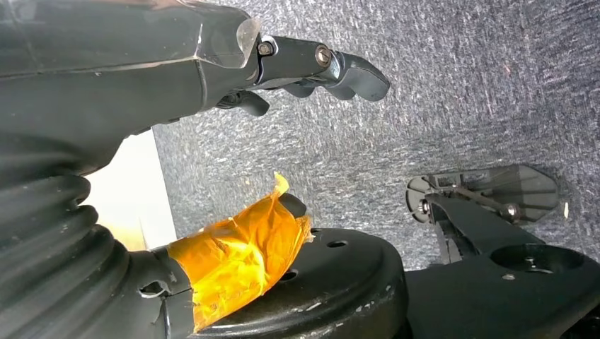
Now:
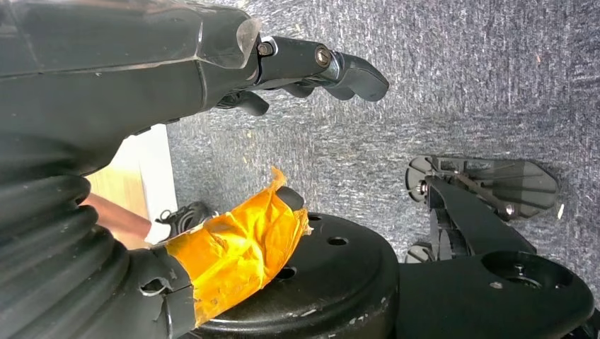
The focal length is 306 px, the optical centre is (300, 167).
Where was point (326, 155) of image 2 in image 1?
[325, 190]
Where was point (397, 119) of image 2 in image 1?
[388, 145]
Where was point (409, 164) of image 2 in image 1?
[407, 187]
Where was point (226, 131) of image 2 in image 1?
[224, 181]
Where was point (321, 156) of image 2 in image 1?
[320, 192]
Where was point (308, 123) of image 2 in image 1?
[303, 161]
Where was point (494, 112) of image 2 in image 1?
[478, 124]
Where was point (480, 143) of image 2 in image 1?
[472, 154]
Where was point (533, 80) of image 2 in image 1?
[508, 89]
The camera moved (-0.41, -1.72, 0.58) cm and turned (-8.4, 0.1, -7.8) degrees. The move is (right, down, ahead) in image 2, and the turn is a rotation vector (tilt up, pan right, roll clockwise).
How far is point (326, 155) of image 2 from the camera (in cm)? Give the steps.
Match in image 1: (325, 190)
Lens distortion: small
With the camera's turn undone = (325, 190) rotated by (8.4, -0.1, 7.8) degrees = (324, 148)
Parallax in y = 148 − 155 = -7 px, too small to triangulate
Depth by eye ≈ 82.4 cm
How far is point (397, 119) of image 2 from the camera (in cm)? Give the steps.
Match in image 1: (388, 145)
Lens distortion: small
With the camera's turn undone = (388, 145) rotated by (8.4, -0.1, 7.8) degrees = (394, 112)
Parallax in y = 112 − 119 = -7 px, too small to triangulate
Depth by eye ≈ 67.9 cm
